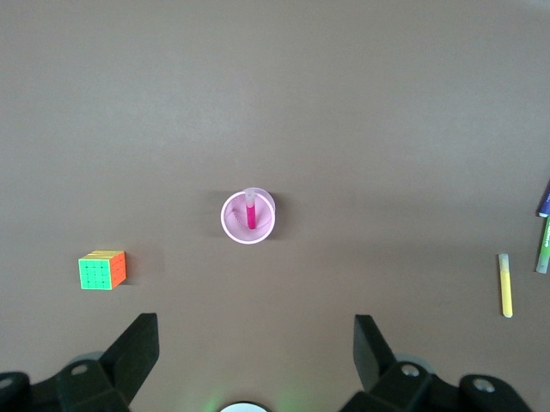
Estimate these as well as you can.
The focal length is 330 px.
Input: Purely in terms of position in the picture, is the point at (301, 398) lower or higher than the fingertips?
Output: lower
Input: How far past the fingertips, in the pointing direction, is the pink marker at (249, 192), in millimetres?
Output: 410
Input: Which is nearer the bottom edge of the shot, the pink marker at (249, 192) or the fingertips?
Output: the fingertips
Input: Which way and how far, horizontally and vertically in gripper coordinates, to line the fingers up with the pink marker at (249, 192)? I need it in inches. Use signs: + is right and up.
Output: -1.5, 2.2
